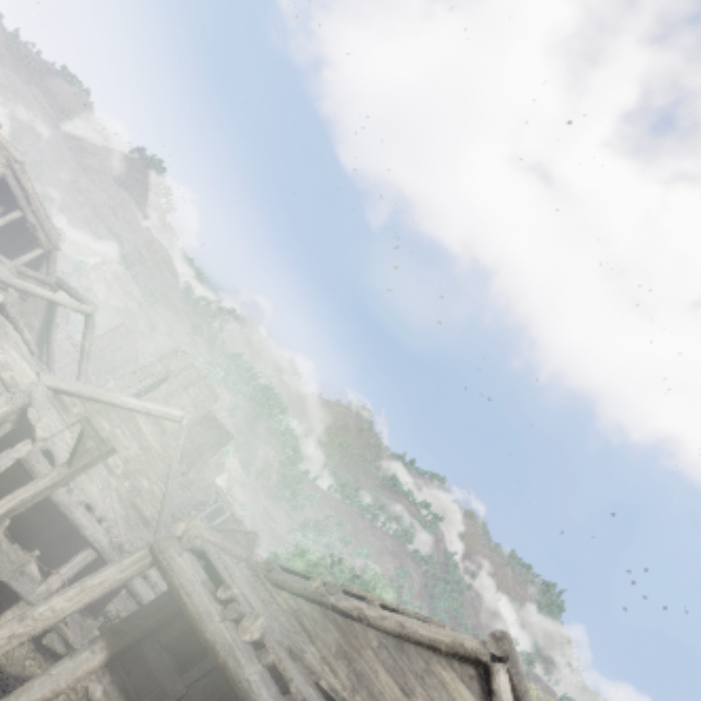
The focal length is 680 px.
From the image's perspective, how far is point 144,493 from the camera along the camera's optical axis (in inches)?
943

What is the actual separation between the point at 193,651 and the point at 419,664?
5278mm

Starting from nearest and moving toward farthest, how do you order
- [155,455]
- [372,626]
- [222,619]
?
[222,619] < [372,626] < [155,455]

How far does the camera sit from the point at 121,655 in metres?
12.9

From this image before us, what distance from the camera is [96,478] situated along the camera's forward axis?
21.6m

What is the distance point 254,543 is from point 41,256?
960 inches

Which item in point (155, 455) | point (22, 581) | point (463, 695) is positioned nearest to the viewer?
point (463, 695)

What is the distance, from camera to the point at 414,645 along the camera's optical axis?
12414 millimetres

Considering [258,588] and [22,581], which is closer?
[258,588]

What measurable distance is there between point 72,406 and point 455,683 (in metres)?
14.2

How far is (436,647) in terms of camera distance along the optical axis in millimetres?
12202

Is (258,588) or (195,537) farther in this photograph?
(258,588)

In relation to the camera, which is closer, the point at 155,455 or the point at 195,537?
the point at 195,537

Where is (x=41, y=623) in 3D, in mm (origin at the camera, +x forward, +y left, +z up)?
(11211, 4979, -4358)

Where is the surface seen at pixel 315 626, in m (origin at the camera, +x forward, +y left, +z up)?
(12.99, 0.65, -5.12)

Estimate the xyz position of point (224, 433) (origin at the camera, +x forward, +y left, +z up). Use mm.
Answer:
(45173, 8303, -5350)

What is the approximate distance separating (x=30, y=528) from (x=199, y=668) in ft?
37.1

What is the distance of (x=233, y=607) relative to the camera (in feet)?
36.0

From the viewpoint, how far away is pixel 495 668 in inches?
462

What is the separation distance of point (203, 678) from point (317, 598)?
2.41 metres

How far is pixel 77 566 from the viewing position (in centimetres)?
2024

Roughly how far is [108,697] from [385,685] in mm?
4923

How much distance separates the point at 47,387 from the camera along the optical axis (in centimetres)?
1991
